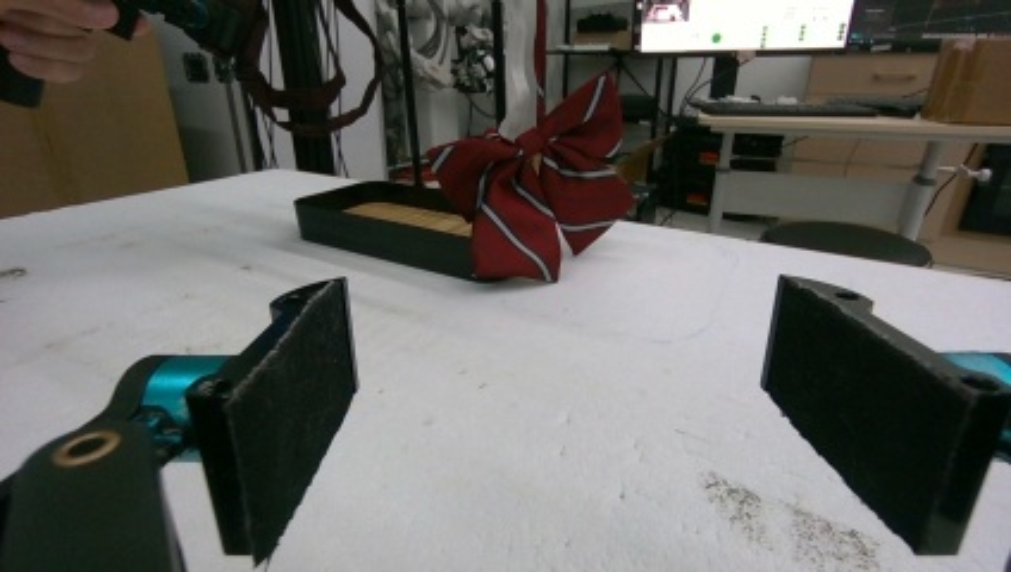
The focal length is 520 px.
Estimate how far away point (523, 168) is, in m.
0.334
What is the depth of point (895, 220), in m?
1.663
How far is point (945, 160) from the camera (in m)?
1.951
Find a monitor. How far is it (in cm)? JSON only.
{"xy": [685, 27], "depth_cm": 154.8}
